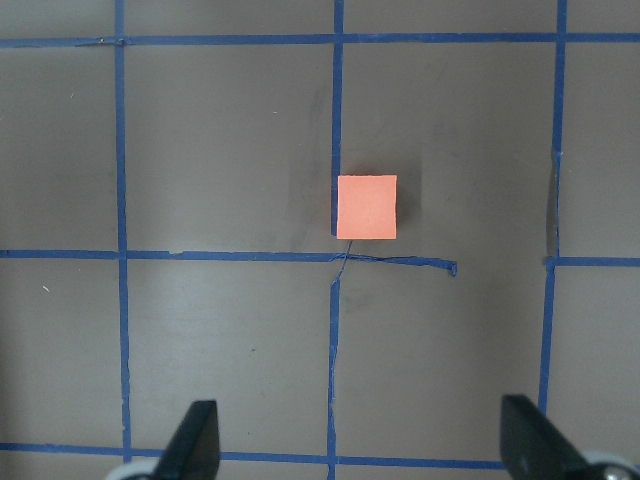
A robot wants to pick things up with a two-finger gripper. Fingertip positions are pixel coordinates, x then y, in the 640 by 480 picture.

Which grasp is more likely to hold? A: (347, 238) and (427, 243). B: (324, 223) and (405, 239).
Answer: B

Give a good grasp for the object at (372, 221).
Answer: [[329, 206], [402, 206]]

